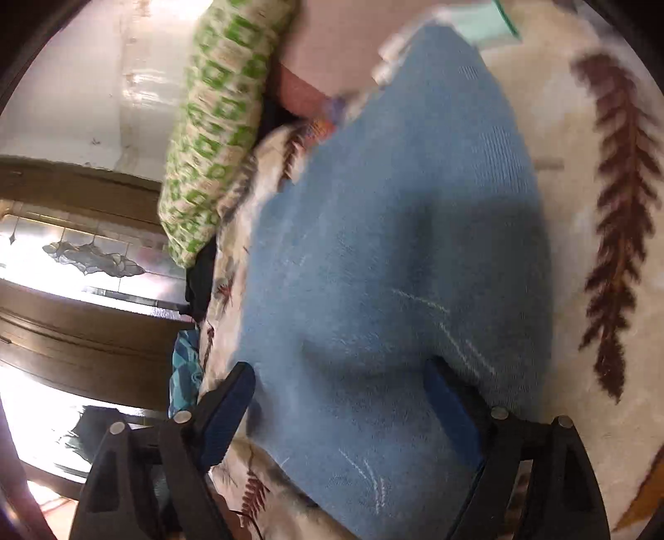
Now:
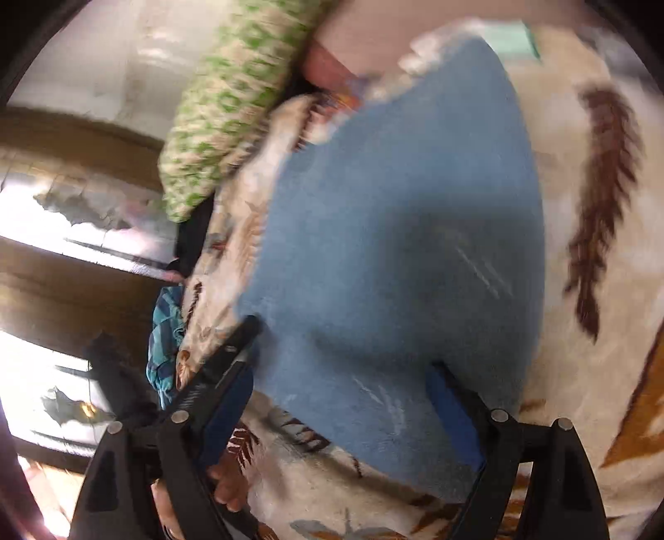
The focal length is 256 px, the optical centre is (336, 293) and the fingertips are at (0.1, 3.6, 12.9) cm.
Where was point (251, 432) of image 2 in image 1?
[261, 482]
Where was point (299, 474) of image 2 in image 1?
[305, 528]
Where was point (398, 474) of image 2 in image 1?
out of view
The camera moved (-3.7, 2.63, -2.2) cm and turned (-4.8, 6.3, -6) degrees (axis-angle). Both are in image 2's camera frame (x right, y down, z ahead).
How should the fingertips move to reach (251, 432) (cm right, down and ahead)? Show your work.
Same point in image 1: (261, 482)
Lens distortion: too large to triangulate
Estimated depth ≈ 27.4 cm
Right of the camera ≈ -10.8 cm
Down from the camera ≈ 17.5 cm
From the fingertips = (right, down, depth) - fingertips = (-10.8, 17.5, 27.4) - (0.1, 3.6, 12.9) = (-10.9, 13.9, 14.5) cm
Between the fingers? no
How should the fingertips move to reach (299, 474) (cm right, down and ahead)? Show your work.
Same point in image 1: (305, 528)
Lens distortion: too large to triangulate
Estimated depth ≈ 20.5 cm
Right of the camera ≈ -3.7 cm
Down from the camera ≈ 18.1 cm
From the fingertips = (right, down, depth) - fingertips = (-3.7, 18.1, 20.5) - (0.1, 3.6, 12.9) = (-3.8, 14.5, 7.6) cm
Between the fingers? no
